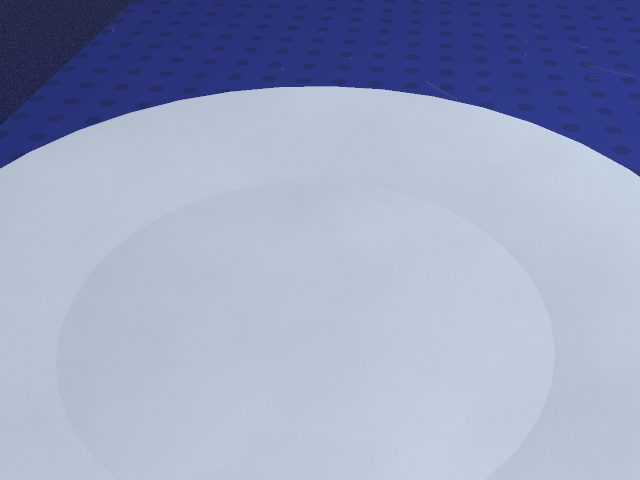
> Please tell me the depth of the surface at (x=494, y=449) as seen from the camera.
It's 7 inches away.
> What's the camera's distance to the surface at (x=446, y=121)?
Roughly 12 inches from the viewpoint.
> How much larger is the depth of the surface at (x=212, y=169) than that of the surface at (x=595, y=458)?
by 4 inches
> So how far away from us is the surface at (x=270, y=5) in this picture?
18 inches.
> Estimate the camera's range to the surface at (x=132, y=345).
About 8 inches from the camera.
